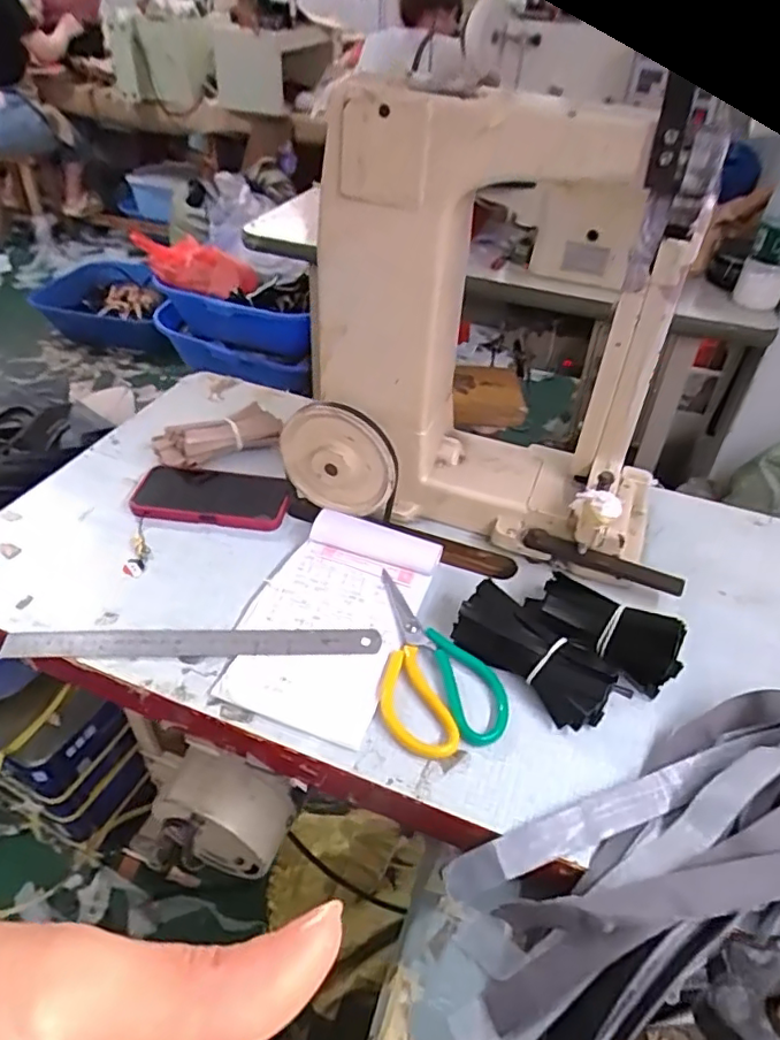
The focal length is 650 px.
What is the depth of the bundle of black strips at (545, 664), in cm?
55.3
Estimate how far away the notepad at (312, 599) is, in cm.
59.6
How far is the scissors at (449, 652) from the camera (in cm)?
56.4
